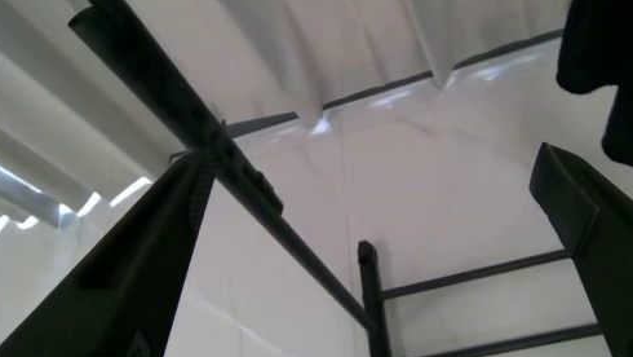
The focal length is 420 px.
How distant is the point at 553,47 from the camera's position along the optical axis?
107.2 cm

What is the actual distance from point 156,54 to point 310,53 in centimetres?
82.7

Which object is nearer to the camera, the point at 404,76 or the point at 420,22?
the point at 420,22

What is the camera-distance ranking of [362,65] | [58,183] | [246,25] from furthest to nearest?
[58,183] → [362,65] → [246,25]

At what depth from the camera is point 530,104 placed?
3.307 feet

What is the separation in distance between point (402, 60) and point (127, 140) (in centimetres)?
82.9

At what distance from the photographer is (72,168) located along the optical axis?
51.07 inches

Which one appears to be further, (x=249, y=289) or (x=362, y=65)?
(x=362, y=65)

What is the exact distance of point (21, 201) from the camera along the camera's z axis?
53.62 inches

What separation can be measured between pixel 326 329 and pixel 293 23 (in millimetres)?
732

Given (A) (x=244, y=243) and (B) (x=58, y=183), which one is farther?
(B) (x=58, y=183)

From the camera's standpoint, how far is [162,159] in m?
1.366

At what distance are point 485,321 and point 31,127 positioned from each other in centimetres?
122.3

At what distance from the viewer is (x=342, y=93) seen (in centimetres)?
123.9

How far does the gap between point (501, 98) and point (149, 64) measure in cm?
93.8

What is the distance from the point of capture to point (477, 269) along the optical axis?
2.683 feet

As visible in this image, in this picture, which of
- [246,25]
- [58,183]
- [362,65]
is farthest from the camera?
[58,183]

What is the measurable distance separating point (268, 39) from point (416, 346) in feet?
2.542

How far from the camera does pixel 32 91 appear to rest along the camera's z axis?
42.41 inches

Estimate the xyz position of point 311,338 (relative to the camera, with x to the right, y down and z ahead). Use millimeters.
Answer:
(-8, 330, 877)

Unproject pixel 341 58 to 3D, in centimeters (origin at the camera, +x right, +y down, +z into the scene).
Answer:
(7.1, -33.1, 115.5)

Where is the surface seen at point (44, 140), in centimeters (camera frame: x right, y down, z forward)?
(-75.8, -10.7, 120.8)

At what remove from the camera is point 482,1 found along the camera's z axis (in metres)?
1.029
